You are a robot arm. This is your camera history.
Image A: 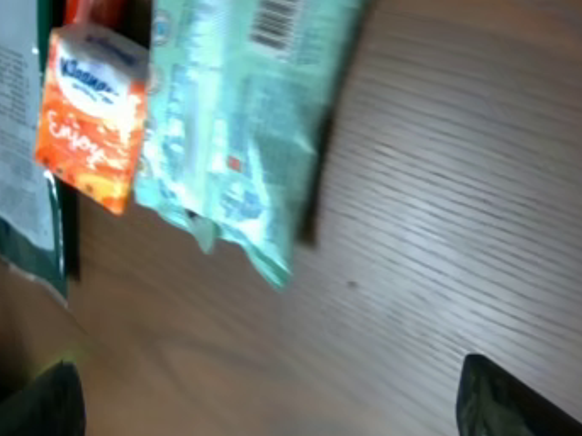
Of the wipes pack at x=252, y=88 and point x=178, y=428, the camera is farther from point x=178, y=428.
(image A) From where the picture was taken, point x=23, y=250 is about 13.2 inches away.
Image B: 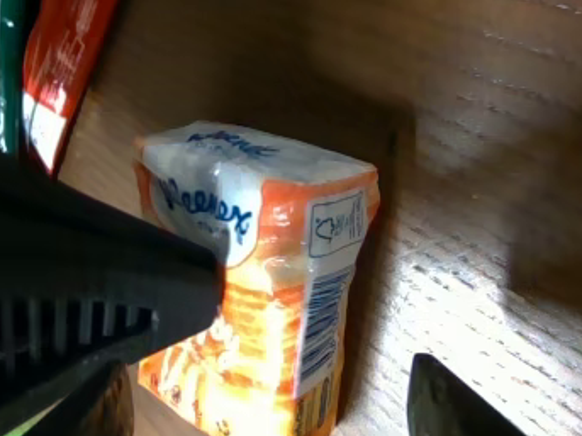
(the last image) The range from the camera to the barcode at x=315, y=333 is 4.5 inches.
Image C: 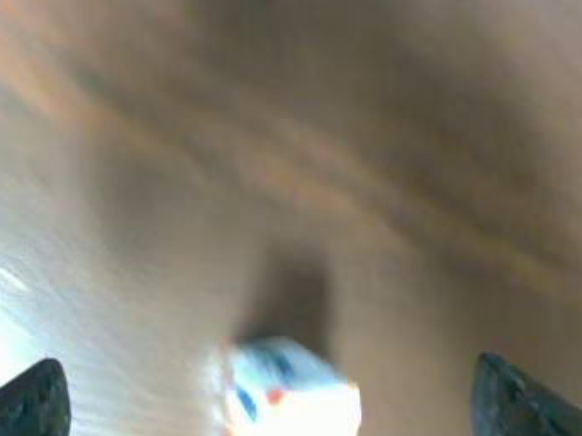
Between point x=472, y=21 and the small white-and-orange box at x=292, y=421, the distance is 7.2 inches.
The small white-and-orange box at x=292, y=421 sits 6.3 inches from the camera.
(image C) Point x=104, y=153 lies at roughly 7.2 inches from the camera.
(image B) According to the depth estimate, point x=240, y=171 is 4.2 inches from the camera.
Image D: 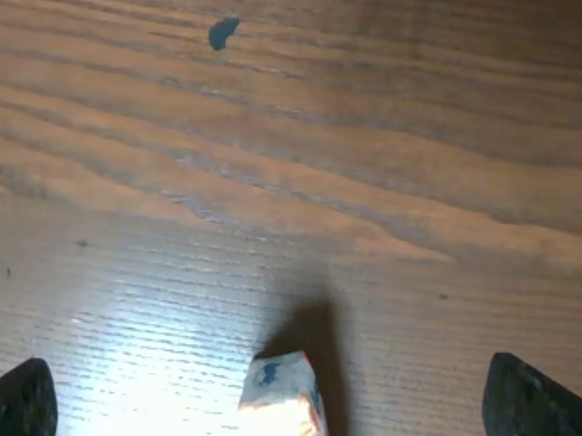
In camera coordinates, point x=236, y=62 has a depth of 9.3 inches.
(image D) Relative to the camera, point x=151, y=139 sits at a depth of 9.4 inches.
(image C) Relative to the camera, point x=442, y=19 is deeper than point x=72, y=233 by 2.2 inches.
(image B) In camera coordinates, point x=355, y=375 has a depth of 5.4 inches.
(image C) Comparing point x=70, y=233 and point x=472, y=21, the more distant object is point x=472, y=21.
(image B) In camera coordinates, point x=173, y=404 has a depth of 5.4 inches.
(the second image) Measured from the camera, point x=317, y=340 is 4.6 inches away.
